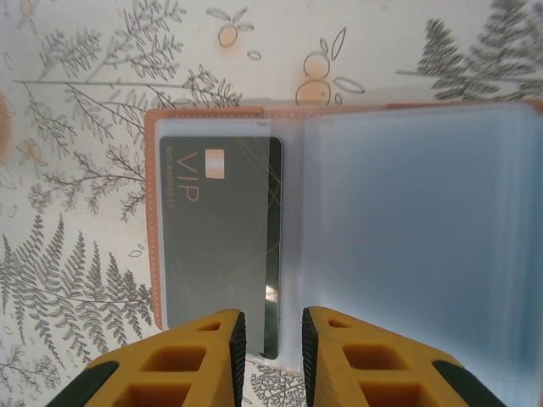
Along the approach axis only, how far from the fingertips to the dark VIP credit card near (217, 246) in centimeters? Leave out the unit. 4.4
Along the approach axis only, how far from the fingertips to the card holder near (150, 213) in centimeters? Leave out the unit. 7.0
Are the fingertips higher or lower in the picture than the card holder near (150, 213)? lower
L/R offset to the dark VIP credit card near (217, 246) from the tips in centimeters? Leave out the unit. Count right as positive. -2.3
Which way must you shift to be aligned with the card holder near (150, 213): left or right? left
